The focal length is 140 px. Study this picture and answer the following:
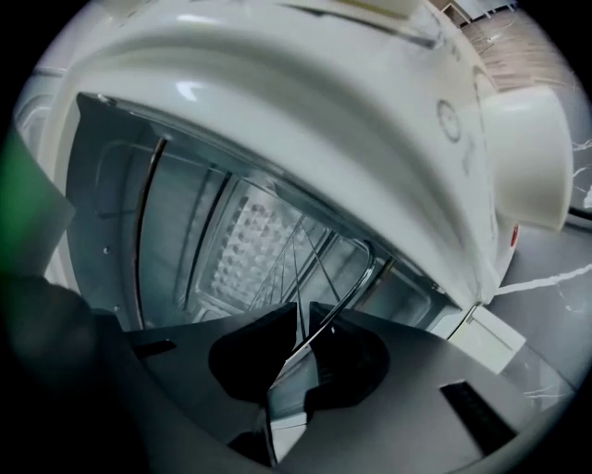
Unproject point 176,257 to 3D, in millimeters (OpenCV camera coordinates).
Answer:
(-211, 36, 187)

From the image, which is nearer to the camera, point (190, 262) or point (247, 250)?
point (190, 262)

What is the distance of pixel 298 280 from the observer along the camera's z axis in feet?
0.91

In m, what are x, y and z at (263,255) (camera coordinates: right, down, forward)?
(-0.079, 0.040, 0.278)

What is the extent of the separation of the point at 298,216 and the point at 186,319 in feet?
1.04

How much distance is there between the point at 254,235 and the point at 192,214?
0.383ft

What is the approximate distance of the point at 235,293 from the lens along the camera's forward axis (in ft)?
0.96

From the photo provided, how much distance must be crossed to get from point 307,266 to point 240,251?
137 millimetres

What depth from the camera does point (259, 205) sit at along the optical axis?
0.819ft

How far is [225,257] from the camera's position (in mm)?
267

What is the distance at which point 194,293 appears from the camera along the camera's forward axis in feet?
0.87

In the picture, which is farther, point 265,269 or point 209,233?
point 265,269

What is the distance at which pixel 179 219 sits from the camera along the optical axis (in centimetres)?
17.0

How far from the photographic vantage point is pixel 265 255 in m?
0.28

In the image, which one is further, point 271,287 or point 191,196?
point 271,287

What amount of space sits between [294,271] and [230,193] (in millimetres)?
199

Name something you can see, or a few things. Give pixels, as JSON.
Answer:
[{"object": "wire rack", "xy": [304, 259]}]

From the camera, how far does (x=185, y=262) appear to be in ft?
0.65
